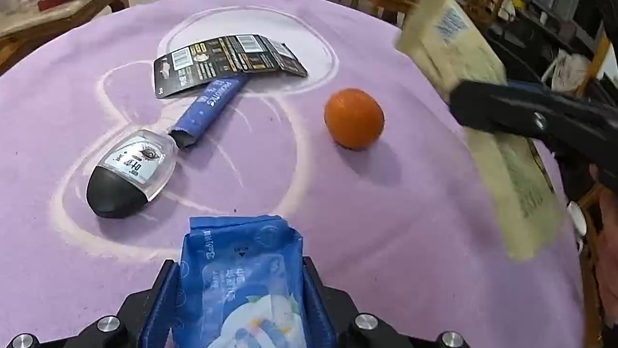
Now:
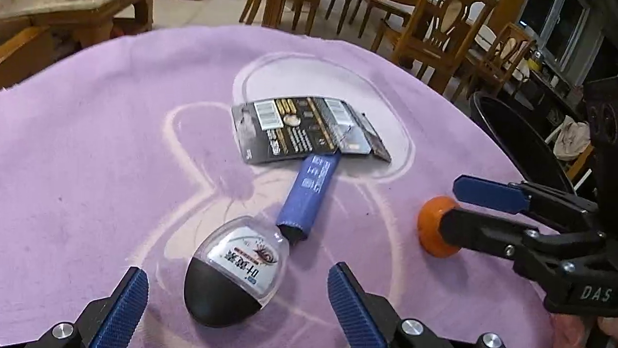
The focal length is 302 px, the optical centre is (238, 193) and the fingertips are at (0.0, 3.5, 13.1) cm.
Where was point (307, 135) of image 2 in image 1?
[212, 65]
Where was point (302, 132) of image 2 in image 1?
[208, 64]
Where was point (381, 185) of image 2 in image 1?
[292, 95]
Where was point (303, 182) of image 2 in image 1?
[199, 99]
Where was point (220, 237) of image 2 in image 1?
[117, 148]
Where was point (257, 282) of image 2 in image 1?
[139, 174]
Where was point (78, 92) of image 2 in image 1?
[33, 78]
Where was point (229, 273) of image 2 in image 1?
[118, 170]
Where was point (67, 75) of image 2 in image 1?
[26, 68]
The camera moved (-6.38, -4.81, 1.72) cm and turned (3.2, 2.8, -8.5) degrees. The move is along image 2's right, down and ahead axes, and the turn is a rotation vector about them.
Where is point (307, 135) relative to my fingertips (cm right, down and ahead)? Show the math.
In image 1: (212, 65)
Lens distortion: small
Corrected for the turn = (212, 65) rotated by (-3.2, -2.8, 8.5) degrees = (216, 81)
Shift in x = 216 - 307 = -91 px
Pixels from centre = 216 - 238 = -22 px
Depth = (focal length × move right - pixels from centre × move ahead) / shift = (302 × (-6.38) - (-22) × 1.72) / (-91) = (-1926.76 - (-37.84)) / (-91) = -1888.92 / (-91) = 20.8 cm
Right of the camera = (x - centre x) × depth / focal length = (307 - 238) × 20.8 / 302 = 4.8 cm
Down from the camera = (y - centre y) × depth / focal length = (135 - 193) × 20.8 / 302 = -4.0 cm
Offset = (right, down, depth) - fingertips = (4.8, -4.0, 20.8) - (0.0, 3.5, 13.1) = (4.8, -7.5, 7.7) cm
Between the fingers? no
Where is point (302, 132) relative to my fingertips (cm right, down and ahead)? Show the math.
In image 1: (208, 64)
Lens distortion: small
Corrected for the turn = (208, 64) rotated by (-3.2, -2.8, 8.5) degrees = (212, 79)
Shift in x = 212 - 302 = -90 px
Pixels from centre = 212 - 238 = -26 px
Depth = (focal length × move right - pixels from centre × move ahead) / shift = (302 × (-6.38) - (-26) × 1.72) / (-90) = (-1926.76 - (-44.72)) / (-90) = -1882.04 / (-90) = 20.9 cm
Right of the camera ≈ 4.6 cm
Down from the camera ≈ -4.4 cm
Offset = (right, down, depth) - fingertips = (4.6, -4.4, 20.9) - (0.0, 3.5, 13.1) = (4.6, -7.9, 7.8) cm
Between the fingers? no
